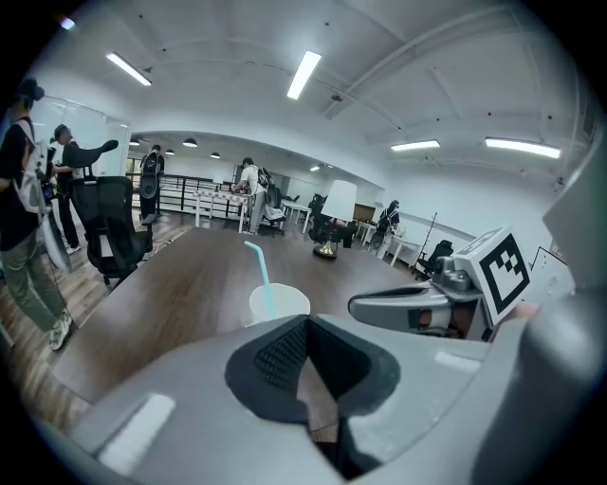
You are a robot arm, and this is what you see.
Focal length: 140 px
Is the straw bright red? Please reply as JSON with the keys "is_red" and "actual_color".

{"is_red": false, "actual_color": "light blue"}

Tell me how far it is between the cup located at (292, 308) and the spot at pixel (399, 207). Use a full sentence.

The cup located at (292, 308) and the spot at pixel (399, 207) are 16.1 ft apart.

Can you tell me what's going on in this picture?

A gripper is held over a dark wooden table with a drink cup and a lamp on it, in a large white room where several people are standing around other furniture.

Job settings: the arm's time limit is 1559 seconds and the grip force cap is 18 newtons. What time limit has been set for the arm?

The arm's time limit is 1559 seconds.

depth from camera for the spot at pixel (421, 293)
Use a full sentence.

The distance between the lens and the spot at pixel (421, 293) is 0.4 ft.

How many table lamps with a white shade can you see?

Just one.

